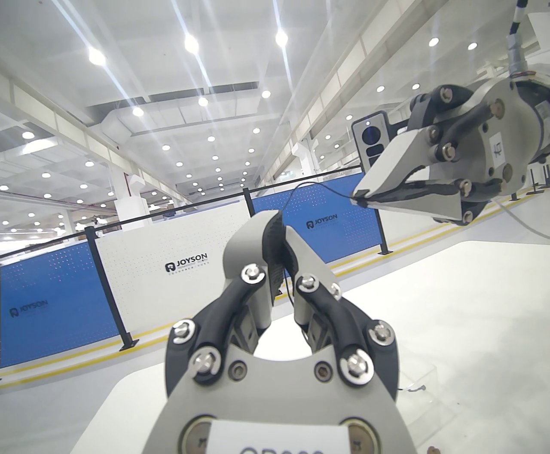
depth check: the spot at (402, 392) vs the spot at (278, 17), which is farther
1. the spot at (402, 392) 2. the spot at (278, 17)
2. the spot at (278, 17)
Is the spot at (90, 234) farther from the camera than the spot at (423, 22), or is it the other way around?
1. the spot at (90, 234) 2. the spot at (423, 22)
2. the spot at (423, 22)
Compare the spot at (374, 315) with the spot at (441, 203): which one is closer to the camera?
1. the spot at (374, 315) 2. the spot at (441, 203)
2. the spot at (441, 203)
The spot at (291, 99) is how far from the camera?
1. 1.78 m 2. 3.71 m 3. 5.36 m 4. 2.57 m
3. 5.36 m
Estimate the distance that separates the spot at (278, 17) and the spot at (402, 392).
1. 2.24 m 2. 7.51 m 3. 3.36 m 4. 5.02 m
4. 5.02 m
